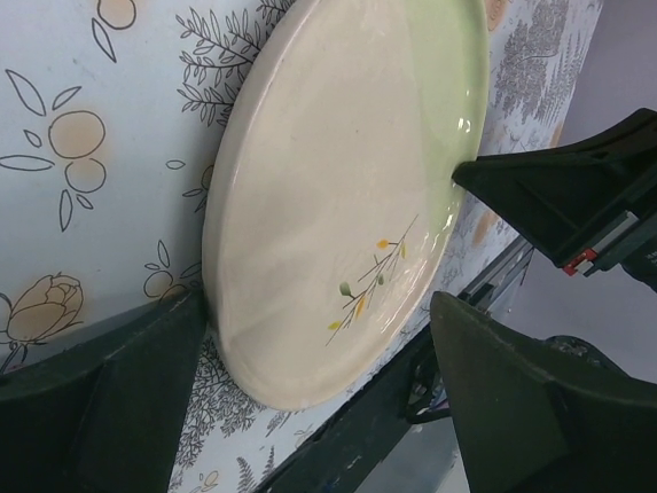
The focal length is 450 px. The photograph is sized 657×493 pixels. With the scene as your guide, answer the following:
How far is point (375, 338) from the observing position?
0.271 m

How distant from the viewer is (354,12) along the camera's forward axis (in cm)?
15.3

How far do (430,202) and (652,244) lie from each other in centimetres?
13.1

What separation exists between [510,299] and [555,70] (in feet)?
1.240

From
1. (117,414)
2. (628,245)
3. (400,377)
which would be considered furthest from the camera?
(400,377)

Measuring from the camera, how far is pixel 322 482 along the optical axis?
0.323 meters

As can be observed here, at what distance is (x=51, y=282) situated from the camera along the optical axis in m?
0.108

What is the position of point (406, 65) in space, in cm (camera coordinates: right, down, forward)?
(3.3, -7.8, 19.3)

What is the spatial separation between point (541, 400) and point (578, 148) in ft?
0.819

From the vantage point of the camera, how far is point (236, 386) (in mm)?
189

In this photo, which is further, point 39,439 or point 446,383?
point 446,383

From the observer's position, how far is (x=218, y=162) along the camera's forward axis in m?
0.129

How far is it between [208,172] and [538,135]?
0.427 meters

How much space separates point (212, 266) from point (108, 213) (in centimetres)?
3.5

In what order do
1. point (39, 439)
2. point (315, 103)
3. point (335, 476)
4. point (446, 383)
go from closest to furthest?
point (39, 439)
point (446, 383)
point (315, 103)
point (335, 476)

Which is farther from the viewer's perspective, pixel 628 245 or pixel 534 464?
pixel 628 245

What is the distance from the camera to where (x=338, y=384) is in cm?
24.8

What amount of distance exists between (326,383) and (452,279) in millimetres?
200

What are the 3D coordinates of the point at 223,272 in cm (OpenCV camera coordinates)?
(-3.3, 0.8, 14.1)

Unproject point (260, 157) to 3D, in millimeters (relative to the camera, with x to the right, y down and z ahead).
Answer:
(-21, -28, 143)

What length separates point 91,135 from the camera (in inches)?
4.09

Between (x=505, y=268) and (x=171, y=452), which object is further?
(x=505, y=268)

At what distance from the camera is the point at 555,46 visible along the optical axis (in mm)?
400
